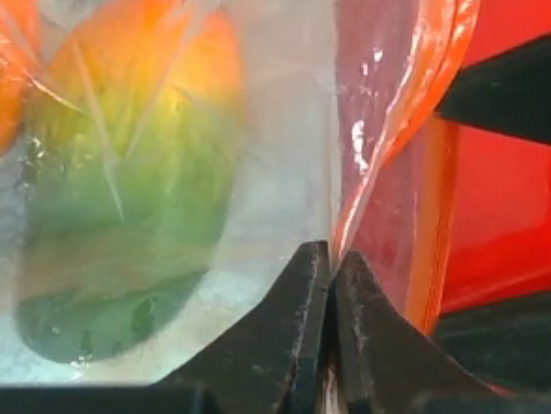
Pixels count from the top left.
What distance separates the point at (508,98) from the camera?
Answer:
8.2 inches
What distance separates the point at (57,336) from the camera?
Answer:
9.2 inches
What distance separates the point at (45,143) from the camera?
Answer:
8.7 inches
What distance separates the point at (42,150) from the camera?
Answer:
8.7 inches
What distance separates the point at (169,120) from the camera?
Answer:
8.4 inches
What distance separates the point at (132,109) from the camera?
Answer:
8.4 inches
